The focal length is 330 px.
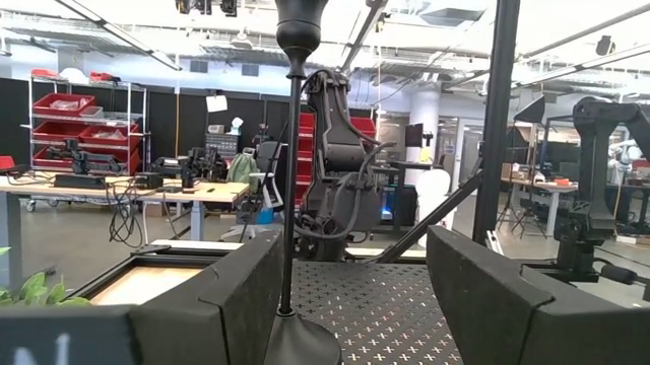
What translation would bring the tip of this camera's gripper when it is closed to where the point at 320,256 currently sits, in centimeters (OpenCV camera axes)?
(-2.4, 11.9, 53.6)

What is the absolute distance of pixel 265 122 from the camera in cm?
448.3

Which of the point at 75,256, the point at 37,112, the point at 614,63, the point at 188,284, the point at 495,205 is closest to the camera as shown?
the point at 188,284

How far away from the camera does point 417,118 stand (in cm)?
488.8

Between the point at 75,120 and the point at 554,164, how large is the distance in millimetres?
6195

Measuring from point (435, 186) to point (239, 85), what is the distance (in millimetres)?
3039

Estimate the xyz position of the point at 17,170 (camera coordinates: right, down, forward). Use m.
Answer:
(-1.890, -0.089, 1.985)

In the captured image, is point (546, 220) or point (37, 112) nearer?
point (37, 112)

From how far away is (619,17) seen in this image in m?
3.619

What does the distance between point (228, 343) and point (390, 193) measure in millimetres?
3698

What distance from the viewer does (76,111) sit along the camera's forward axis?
3762 millimetres

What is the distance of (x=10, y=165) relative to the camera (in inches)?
80.62

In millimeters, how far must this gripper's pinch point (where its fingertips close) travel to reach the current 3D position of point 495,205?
681

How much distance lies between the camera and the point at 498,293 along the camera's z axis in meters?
0.069

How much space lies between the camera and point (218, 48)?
4587 mm

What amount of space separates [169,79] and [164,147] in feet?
3.442

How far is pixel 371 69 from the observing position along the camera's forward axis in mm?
4846

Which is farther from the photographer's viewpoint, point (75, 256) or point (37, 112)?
point (37, 112)

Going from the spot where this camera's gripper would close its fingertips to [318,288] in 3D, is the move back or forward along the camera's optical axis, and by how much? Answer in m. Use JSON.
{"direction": "forward", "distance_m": 0.416}

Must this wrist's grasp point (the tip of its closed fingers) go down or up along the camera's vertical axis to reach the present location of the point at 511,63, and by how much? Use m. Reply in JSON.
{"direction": "up", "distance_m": 0.270}

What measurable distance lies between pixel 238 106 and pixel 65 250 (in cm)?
257.2

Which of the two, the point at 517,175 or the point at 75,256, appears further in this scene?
the point at 517,175

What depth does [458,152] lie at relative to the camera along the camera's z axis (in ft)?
15.782

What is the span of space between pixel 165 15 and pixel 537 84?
5.206 metres

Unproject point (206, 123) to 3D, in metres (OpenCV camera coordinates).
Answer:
(-1.619, -0.835, 4.390)

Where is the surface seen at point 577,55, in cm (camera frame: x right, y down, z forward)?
(335.8, -175.4, 437.2)

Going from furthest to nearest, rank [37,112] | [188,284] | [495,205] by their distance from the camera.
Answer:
[37,112], [495,205], [188,284]
